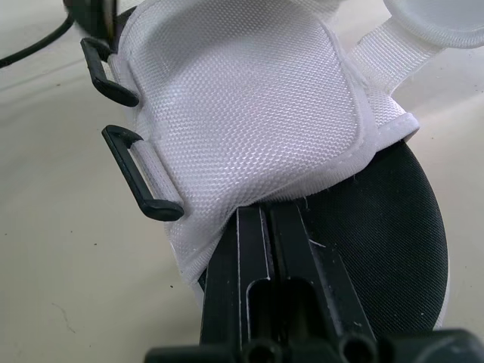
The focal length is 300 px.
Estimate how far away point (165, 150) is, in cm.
9.3
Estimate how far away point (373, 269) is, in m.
0.093
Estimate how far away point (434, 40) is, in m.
0.112
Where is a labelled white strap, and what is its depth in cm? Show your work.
Pixel: (389, 53)
Endpoints: (375, 28), (413, 73)
Apparent span = sqrt((413 - 375)**2 + (73 - 28)**2) = 59 px
Physical span ~ 2.3 cm
Depth = focal length * physical span / apparent span = 300 * 2.3 / 59 = 11.7 cm
